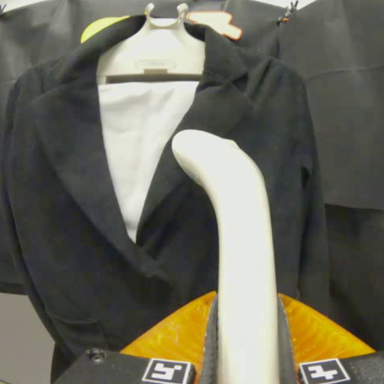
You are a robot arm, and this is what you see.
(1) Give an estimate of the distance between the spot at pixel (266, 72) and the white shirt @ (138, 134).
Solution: 18.3cm
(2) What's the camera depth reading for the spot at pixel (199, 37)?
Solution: 28.6cm
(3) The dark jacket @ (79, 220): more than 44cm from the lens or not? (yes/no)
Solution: no
